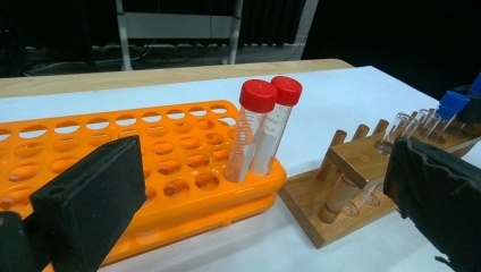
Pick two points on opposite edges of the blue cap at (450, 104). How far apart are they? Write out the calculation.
Real size ≈ 1.5 cm
Edge pixels: (443, 98), (458, 111)
Apparent size = √((458 - 443)² + (111 - 98)²) = 20 px
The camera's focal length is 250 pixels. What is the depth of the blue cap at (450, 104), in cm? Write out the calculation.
Depth = focal length · real size / apparent size = 250 · 1.5 / 20 = 18.8 cm
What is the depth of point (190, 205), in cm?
16.4
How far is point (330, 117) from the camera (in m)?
0.379
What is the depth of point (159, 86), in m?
0.371
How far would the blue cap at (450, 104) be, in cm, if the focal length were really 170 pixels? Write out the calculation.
Depth = focal length · real size / apparent size = 170 · 1.5 / 20 = 12.8 cm
